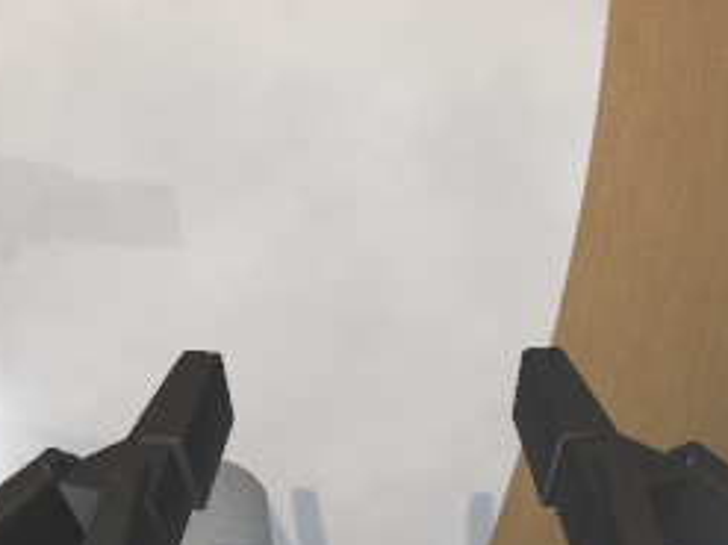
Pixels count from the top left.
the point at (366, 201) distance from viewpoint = 18 centimeters.
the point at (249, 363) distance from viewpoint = 20 centimeters.
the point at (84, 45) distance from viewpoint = 15 centimeters.
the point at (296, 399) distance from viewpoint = 21 centimeters.
